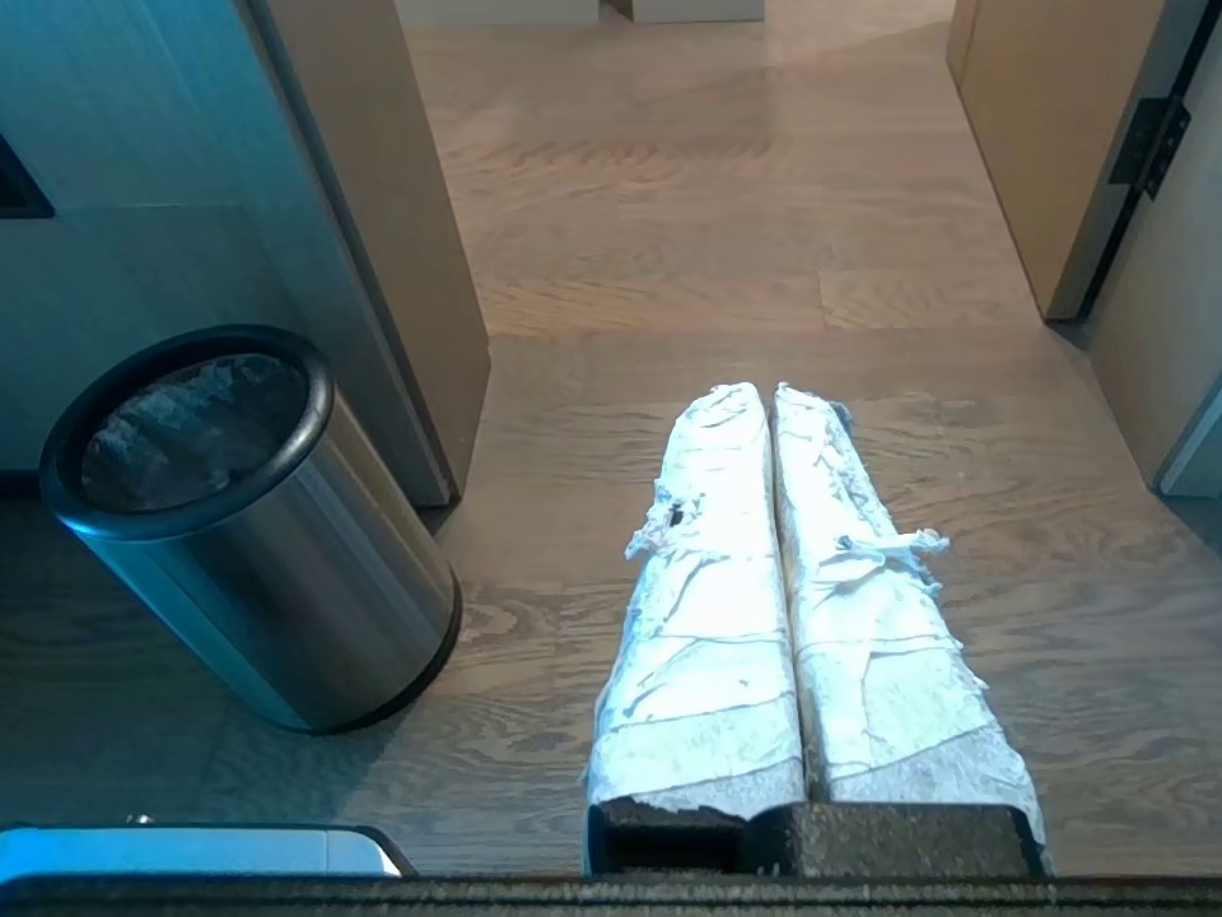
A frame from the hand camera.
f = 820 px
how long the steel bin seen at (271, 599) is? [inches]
About 15.3 inches.
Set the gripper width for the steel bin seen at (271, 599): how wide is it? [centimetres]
About 21.5 centimetres.
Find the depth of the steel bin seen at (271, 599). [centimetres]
About 63.0 centimetres.
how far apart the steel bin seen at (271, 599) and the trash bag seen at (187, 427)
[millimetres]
About 180 millimetres.
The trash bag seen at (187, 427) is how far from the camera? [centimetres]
About 69.0 centimetres.
